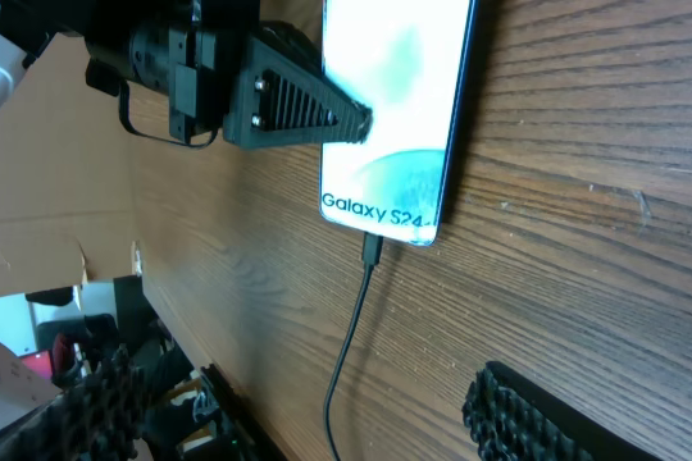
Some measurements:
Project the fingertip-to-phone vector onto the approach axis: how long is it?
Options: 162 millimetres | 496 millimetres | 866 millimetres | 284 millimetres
162 millimetres
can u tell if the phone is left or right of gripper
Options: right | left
right
